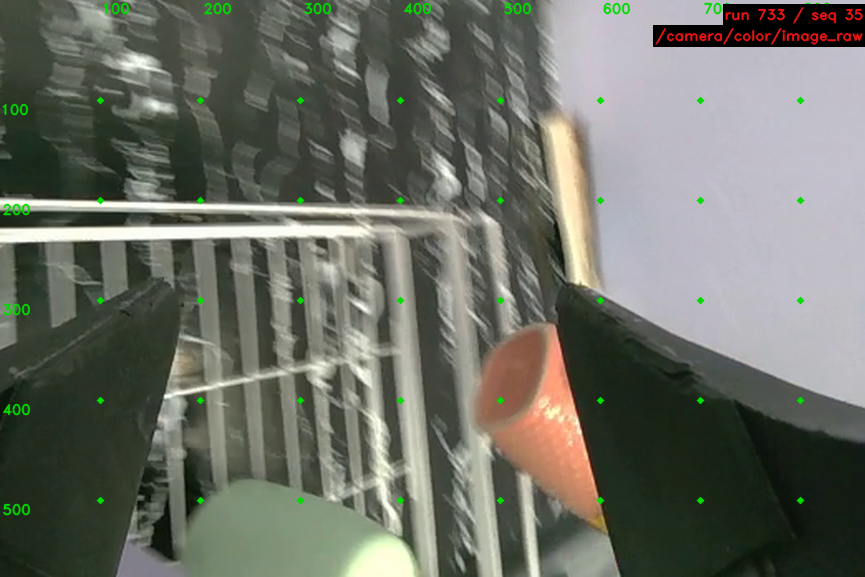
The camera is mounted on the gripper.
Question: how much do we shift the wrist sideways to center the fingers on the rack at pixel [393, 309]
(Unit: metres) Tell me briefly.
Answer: Approximately 0.013 metres to the right.

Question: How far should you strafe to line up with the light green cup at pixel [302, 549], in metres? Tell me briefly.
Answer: My estimate is 0.032 metres to the left.

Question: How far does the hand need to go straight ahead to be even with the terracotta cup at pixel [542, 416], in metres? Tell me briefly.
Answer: 0.024 metres ahead.

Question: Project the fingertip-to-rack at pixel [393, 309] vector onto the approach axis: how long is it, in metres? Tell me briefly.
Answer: Something like 0.208 metres.

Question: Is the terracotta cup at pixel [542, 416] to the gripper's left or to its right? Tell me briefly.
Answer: Easy: right.

